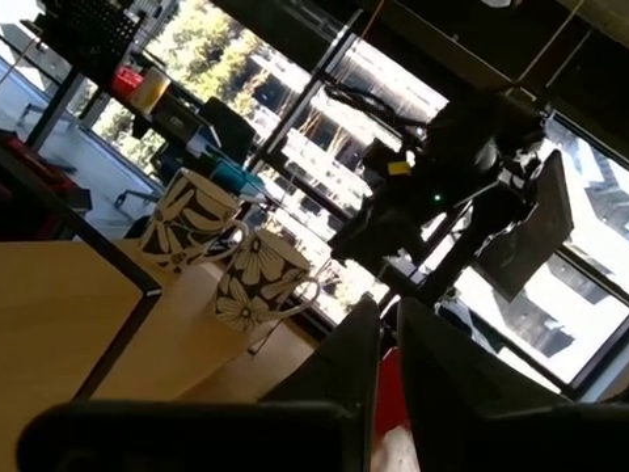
The camera sees pixel (621, 366) at a depth of two hundred eighty-two centimetres.
The camera sees pixel (311, 184) at a depth of three hundred forty-one centimetres.
The camera sees pixel (531, 54) at a depth of two hundred eighty-three centimetres.
The camera sees pixel (0, 45) at a depth of three hundred thirty-seven centimetres.
The camera sees pixel (222, 168) at a depth of two hundred nine centimetres.
The camera sees pixel (607, 43) at a depth of two hundred sixty-eight centimetres.
distance from pixel (607, 43) to pixel (222, 168) is roughly two hundred sixty-five centimetres
Pixel (612, 236) has a depth from the camera of two hundred eighty-seven centimetres.
